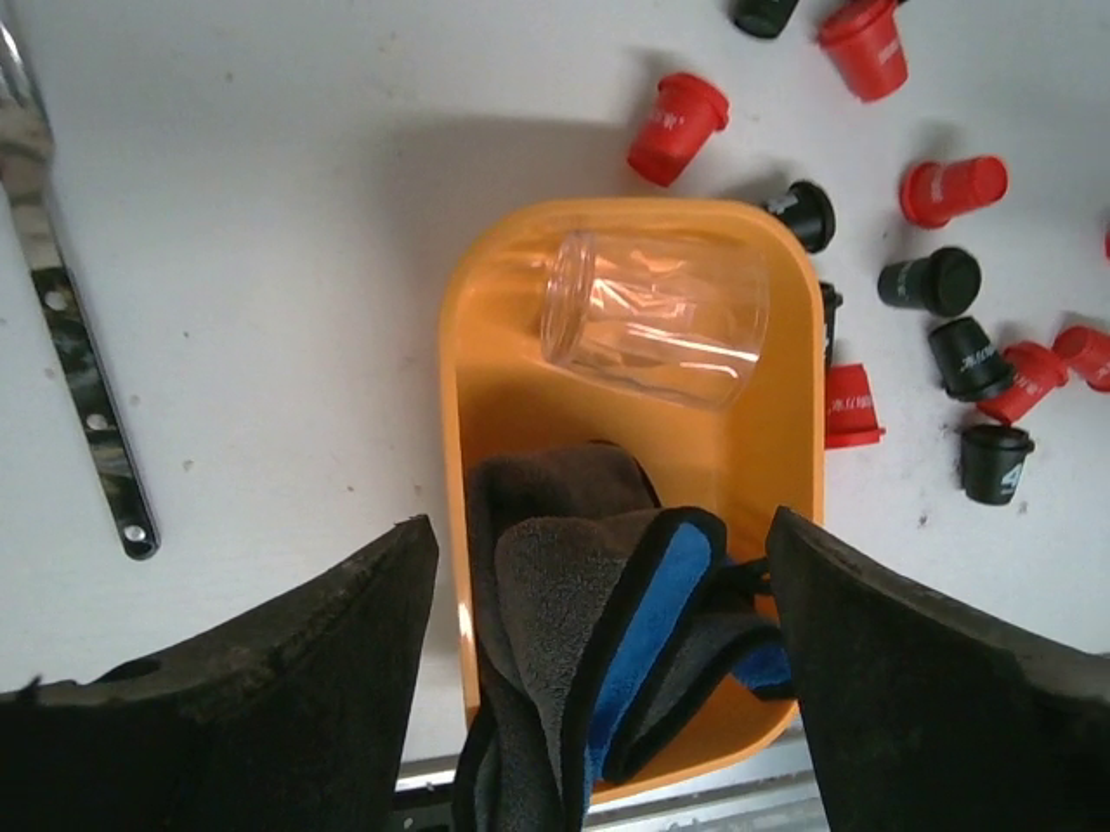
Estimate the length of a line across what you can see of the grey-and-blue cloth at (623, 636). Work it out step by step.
Actual span ≈ 13.8 cm
Edge pixels: (623, 451), (623, 780)
Apparent span = 780 - 451 = 329 px
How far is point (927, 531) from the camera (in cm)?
40.7
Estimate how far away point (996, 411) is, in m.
0.389
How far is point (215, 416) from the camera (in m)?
0.274
